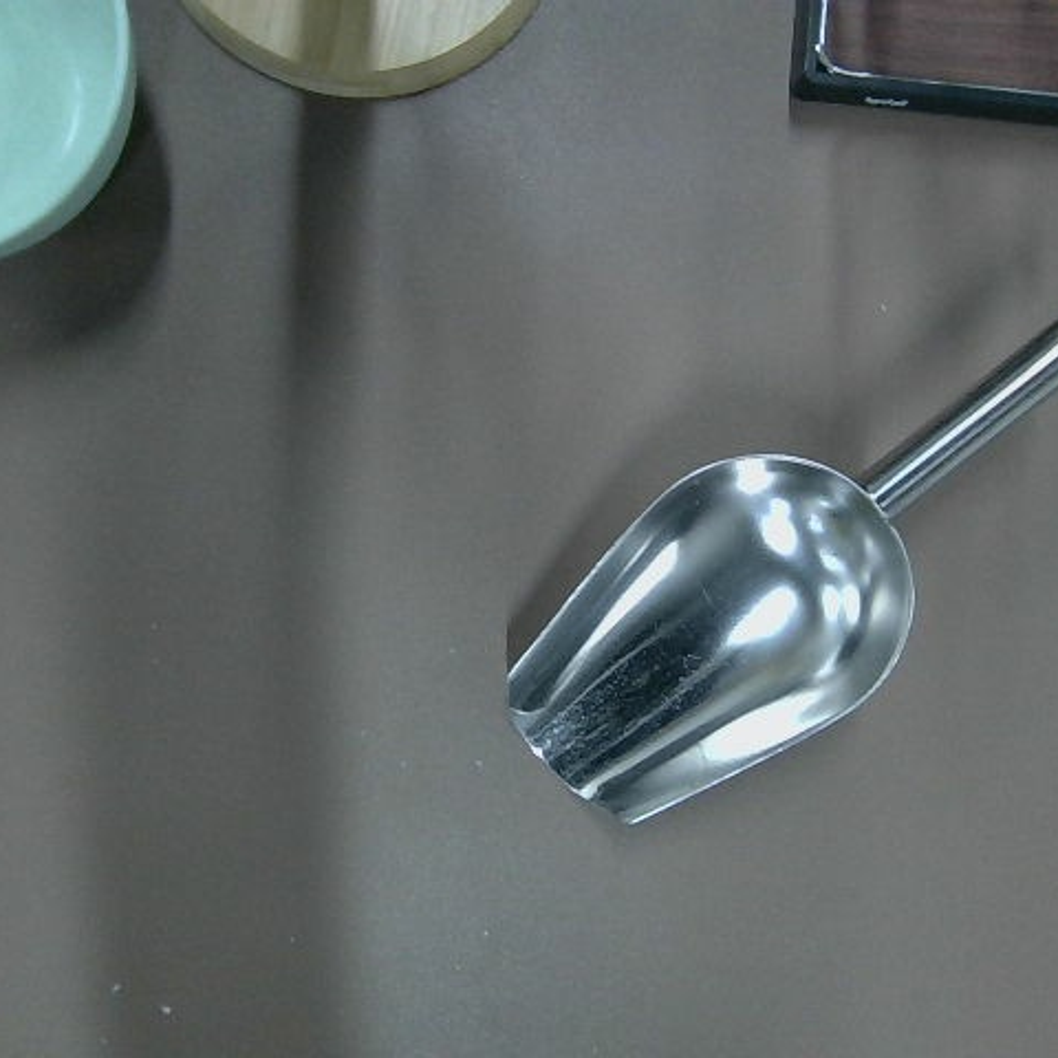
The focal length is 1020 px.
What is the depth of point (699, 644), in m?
0.36
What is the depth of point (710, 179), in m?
0.36
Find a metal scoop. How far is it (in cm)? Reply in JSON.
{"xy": [721, 629], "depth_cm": 35.5}
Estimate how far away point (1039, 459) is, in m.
0.38
